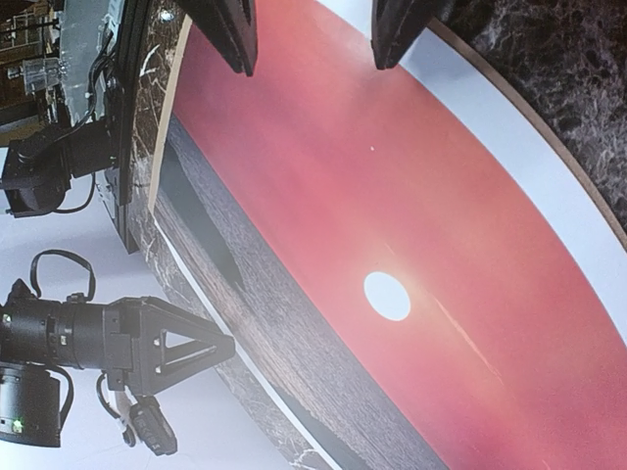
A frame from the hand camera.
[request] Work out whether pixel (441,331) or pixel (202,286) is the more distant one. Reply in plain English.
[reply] Pixel (202,286).
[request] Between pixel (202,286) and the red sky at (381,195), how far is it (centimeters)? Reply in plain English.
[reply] roughly 22.7 cm
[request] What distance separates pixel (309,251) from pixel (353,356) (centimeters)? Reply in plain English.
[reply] Close to 6.8 cm.
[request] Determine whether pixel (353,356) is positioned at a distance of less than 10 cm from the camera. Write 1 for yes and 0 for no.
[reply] 0
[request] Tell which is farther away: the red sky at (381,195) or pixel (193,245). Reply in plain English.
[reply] Pixel (193,245) is deeper.
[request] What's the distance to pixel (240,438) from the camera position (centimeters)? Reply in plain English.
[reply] It's about 41.1 cm away.
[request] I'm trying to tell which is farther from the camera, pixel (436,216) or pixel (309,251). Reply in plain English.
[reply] Pixel (309,251).
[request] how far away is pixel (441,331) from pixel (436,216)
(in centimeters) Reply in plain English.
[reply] Best guess: 5.3 cm.
